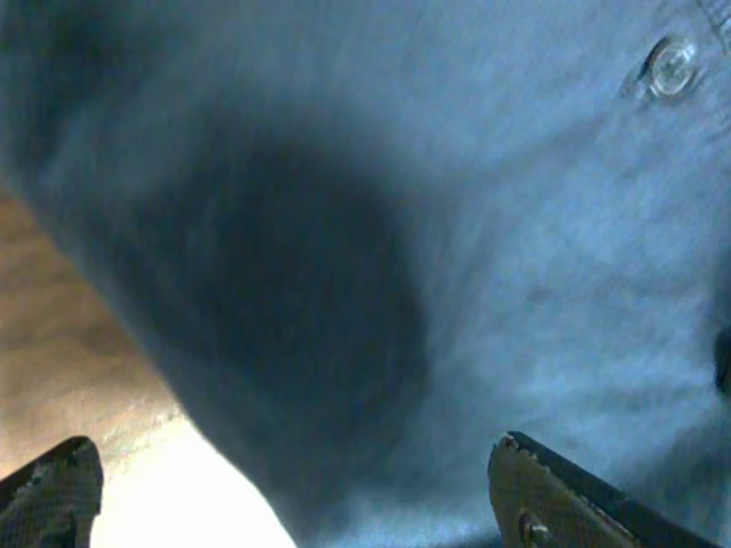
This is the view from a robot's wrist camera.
1. distance camera the small round pale button at 672,66
Approximately 142 mm.
2. Homework: in the wrist camera image, how far above or below the gripper axis is the small round pale button at 672,66?
Shift 64 mm up to line up.
3. Could you work out how far sideways the hand must move to line up with the small round pale button at 672,66?
106 mm right, more or less.
